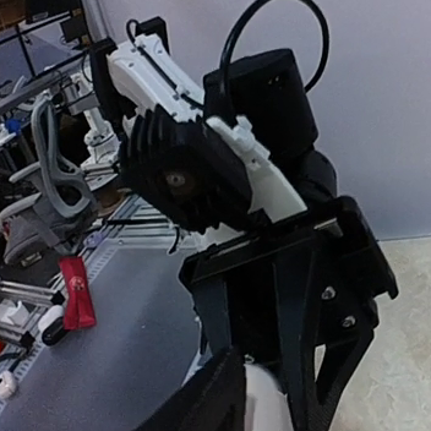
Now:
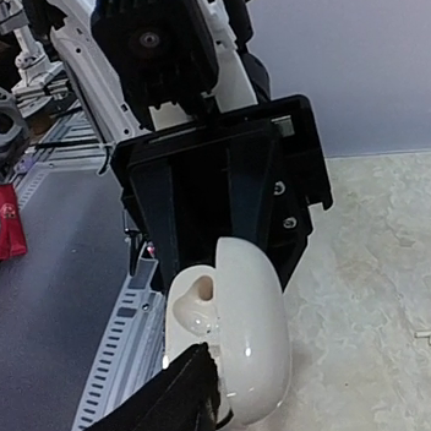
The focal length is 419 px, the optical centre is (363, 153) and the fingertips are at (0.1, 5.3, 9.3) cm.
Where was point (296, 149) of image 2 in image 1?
[349, 250]
